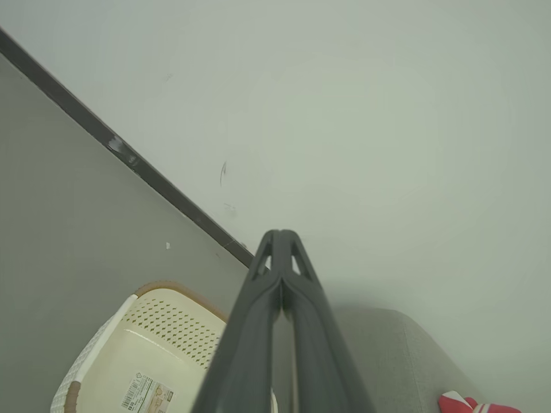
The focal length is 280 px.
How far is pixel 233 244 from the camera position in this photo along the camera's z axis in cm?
76.1

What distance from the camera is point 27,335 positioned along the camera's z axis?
38.6 centimetres

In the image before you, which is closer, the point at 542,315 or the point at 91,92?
the point at 91,92

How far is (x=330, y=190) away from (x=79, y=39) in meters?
0.56

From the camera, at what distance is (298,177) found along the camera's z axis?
60.2cm

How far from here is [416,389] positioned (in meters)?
0.50

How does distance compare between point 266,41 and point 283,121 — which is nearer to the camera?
point 266,41

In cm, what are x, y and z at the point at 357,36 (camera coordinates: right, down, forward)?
(13.0, -26.8, 42.5)

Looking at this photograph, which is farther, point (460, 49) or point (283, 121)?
point (283, 121)

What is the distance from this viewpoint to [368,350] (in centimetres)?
59.5

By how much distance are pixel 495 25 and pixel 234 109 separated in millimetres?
440

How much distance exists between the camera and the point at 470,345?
0.86 metres

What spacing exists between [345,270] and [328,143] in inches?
14.61

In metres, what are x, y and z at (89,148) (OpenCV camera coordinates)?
(-0.395, -0.124, 0.597)

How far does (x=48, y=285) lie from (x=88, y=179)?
0.22 meters

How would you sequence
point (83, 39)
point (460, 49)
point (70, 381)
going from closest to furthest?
point (70, 381) < point (460, 49) < point (83, 39)

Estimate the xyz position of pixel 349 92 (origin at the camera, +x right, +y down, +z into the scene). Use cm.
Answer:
(13.0, -19.9, 47.8)

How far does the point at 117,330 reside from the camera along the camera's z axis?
0.46m

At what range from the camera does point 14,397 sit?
34.4cm

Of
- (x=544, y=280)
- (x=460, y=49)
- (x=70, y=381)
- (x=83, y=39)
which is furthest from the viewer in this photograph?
(x=544, y=280)

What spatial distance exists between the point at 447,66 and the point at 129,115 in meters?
0.60

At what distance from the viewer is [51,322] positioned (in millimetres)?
415

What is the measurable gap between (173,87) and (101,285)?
0.38m
